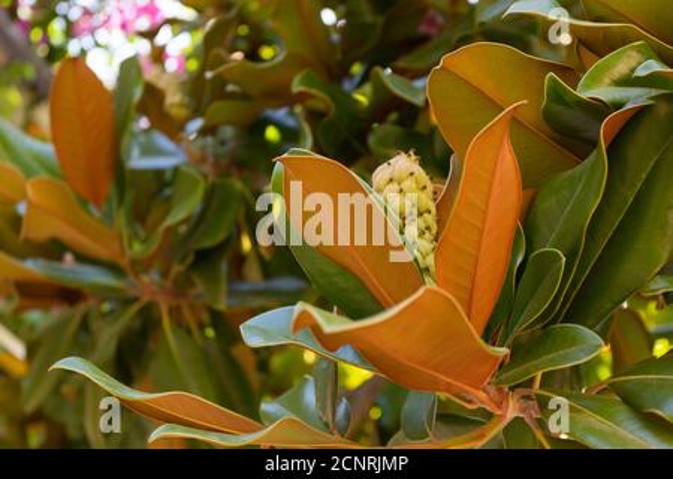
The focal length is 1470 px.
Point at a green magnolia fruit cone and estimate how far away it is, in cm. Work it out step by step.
Location: (413, 193)
Edges: (394, 157), (434, 274)
Size in the image = sqrt((434 - 394)**2 + (274 - 157)**2) = 124 px
True size ~ 8.2 cm
Depth = focal length * true size / size in the image = 1470 * 8.2 / 124 = 97.2 cm
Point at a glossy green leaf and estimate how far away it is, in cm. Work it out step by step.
Location: (572, 205)
Edges: (545, 315), (622, 110)
Size in the image = sqrt((622 - 545)**2 + (315 - 110)**2) = 219 px
True size ~ 14.8 cm
Depth = focal length * true size / size in the image = 1470 * 14.8 / 219 = 99.3 cm
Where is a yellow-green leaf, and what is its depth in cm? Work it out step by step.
Location: (165, 403)
Edges: (53, 365), (257, 430)
Size in the image = sqrt((257 - 53)**2 + (430 - 365)**2) = 214 px
True size ~ 14.0 cm
Depth = focal length * true size / size in the image = 1470 * 14.0 / 214 = 96.2 cm
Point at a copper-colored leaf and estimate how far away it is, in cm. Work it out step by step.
Location: (482, 223)
Edges: (476, 328), (503, 113)
Size in the image = sqrt((503 - 476)**2 + (328 - 113)**2) = 217 px
True size ~ 13.8 cm
Depth = focal length * true size / size in the image = 1470 * 13.8 / 217 = 93.5 cm
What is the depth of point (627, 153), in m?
0.990
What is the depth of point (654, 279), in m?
1.008
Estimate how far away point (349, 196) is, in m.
0.919
